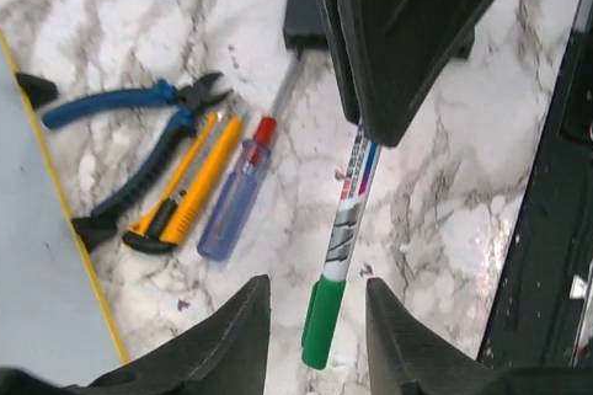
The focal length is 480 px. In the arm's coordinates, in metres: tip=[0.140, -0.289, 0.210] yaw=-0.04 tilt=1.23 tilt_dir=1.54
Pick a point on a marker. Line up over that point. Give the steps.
Marker: at (329, 289)
Spot straight below the gripper: (324, 315)
Offset right in the picture ≈ 0.003 m
Offset up in the picture ≈ 0.008 m
Picture right, in the arm's axes = (cos(yaw), sin(yaw)) = (cos(-0.04), sin(-0.04)) = (0.999, -0.040)
Picture up, in the arm's axes = (-sin(yaw), cos(yaw)) = (0.040, 0.999)
Move = offset right × picture right + offset up × picture up = 0.003 × (0.999, -0.040) + 0.008 × (0.040, 0.999) = (0.003, 0.008) m
Target = tip + move = (0.140, -0.289) + (0.003, 0.008) = (0.143, -0.281) m
Length of the move = √(0.003² + 0.008²) = 0.009 m
Lined up already (within 0.02 m)? 0.009 < 0.02, so yes
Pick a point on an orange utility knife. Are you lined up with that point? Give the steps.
Orange utility knife: at (159, 233)
Spot straight below the gripper: (324, 315)
Offset right in the picture ≈ -0.126 m
Offset up in the picture ≈ 0.083 m
Picture right, in the arm's axes = (cos(yaw), sin(yaw)) = (cos(-0.04), sin(-0.04)) = (0.999, -0.040)
Picture up, in the arm's axes = (-sin(yaw), cos(yaw)) = (0.040, 0.999)
Move = offset right × picture right + offset up × picture up = -0.126 × (0.999, -0.040) + 0.083 × (0.040, 0.999) = (-0.123, 0.088) m
Target = tip + move = (0.140, -0.289) + (-0.123, 0.088) = (0.017, -0.201) m
Length of the move = √((-0.123)² + 0.088²) = 0.151 m
Lined up (within 0.02 m)? 0.151 ≥ 0.02, so no
